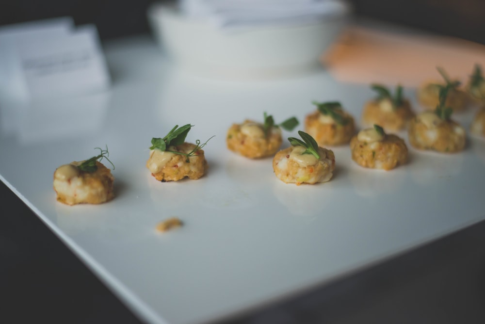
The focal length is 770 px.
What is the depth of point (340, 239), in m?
0.453
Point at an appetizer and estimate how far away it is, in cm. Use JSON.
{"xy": [258, 137], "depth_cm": 53.7}
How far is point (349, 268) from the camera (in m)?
0.430
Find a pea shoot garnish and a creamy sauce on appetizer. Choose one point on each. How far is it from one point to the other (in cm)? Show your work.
Pea shoot garnish: pixel (176, 141), depth ≈ 50.7 cm
Creamy sauce on appetizer: pixel (304, 157), depth ≈ 50.2 cm
Gap across the image ≈ 8.4 cm
Depth gap = 50.7 − 50.2 = 0.5 cm
Straight-line distance = √(gap across the image² + depth gap²) = √(8.4² + 0.5²) = 8.4 cm
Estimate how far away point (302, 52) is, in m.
0.710
